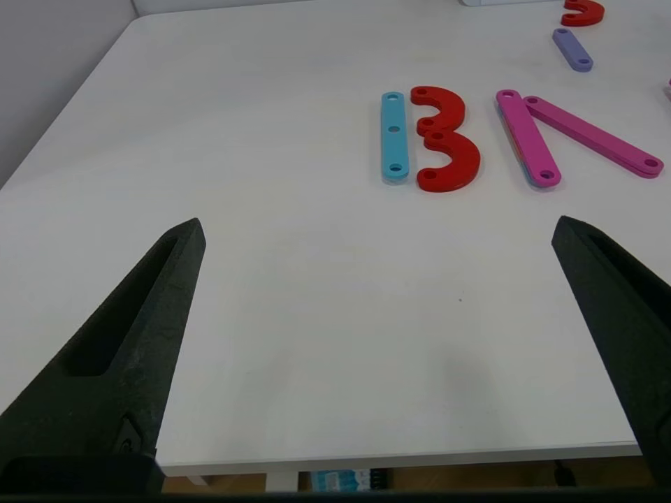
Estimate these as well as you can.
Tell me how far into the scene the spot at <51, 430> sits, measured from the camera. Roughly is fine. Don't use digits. seven centimetres
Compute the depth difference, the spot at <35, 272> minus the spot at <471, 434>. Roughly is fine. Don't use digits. ten centimetres
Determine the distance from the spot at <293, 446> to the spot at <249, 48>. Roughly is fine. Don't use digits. forty-four centimetres
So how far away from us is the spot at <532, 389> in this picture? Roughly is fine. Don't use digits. twenty-two centimetres
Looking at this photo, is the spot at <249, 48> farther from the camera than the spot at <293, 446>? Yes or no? yes
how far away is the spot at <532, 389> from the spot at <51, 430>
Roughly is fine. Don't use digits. twenty-one centimetres
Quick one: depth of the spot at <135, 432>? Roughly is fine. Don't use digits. eight centimetres
